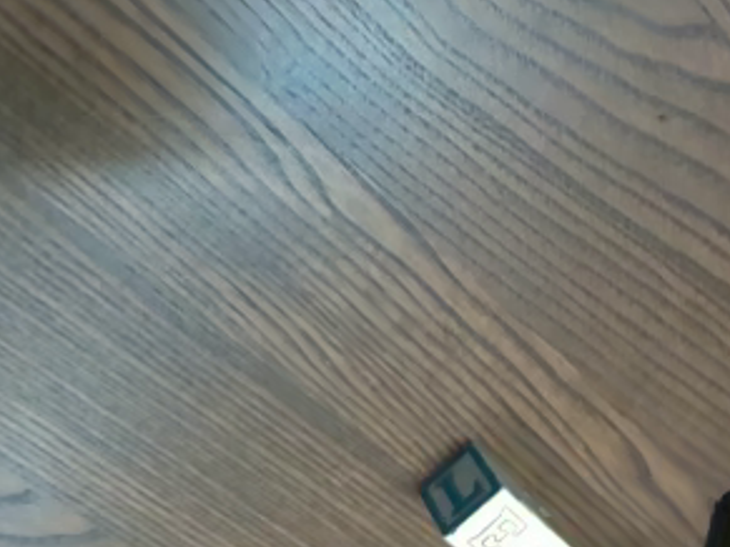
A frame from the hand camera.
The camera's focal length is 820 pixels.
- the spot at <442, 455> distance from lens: 33.4cm
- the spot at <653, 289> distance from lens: 33.3cm
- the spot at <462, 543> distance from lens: 31.7cm
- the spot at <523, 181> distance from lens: 29.7cm
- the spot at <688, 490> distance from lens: 38.2cm
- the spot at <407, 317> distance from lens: 30.4cm
